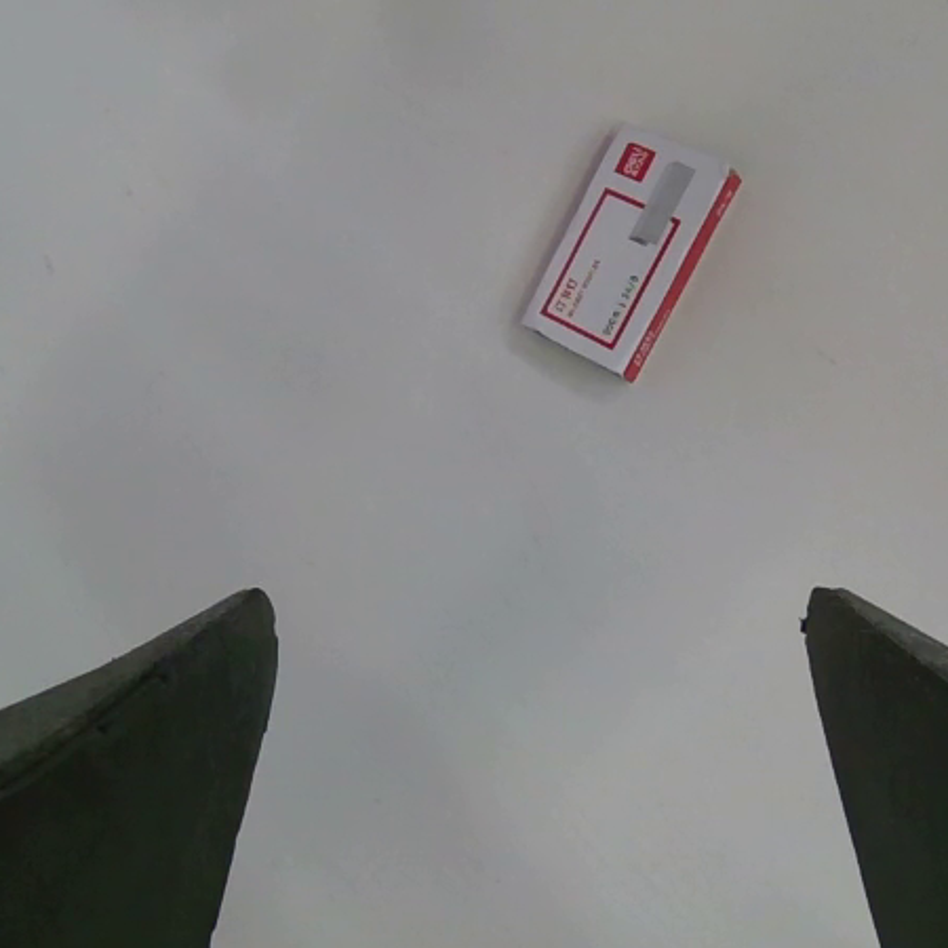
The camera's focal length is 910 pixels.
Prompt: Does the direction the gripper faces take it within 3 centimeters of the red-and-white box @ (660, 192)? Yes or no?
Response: no

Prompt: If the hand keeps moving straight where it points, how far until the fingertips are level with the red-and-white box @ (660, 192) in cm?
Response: 16.3

